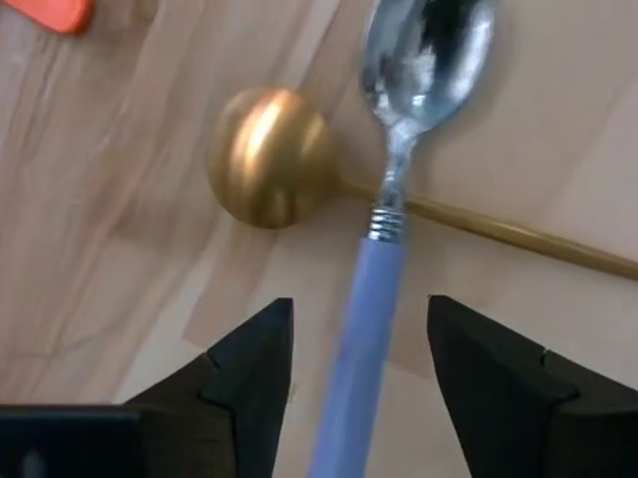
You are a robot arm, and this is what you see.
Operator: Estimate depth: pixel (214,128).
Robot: approx. 0.126 m
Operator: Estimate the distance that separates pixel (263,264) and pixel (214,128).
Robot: approx. 0.044 m
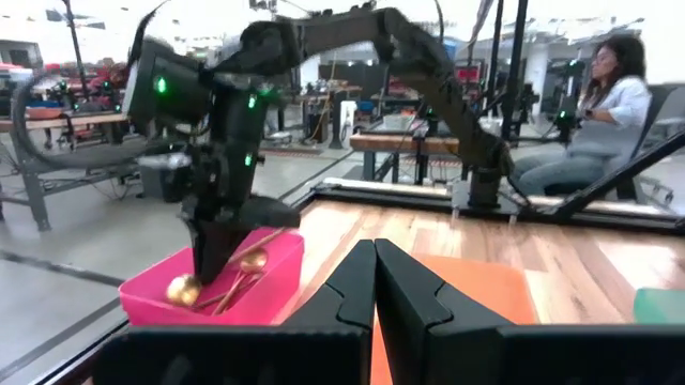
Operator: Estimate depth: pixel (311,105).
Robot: approx. 5.351 m
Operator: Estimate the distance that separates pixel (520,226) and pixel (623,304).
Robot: approx. 0.249 m
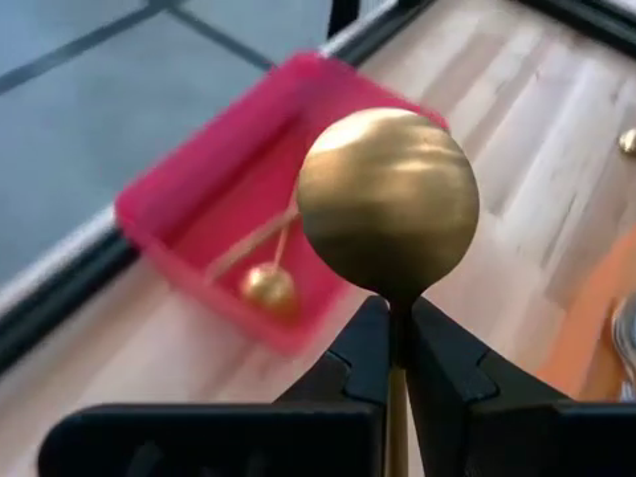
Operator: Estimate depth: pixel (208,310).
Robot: approx. 0.270 m
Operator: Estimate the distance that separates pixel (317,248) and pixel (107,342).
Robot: approx. 0.212 m
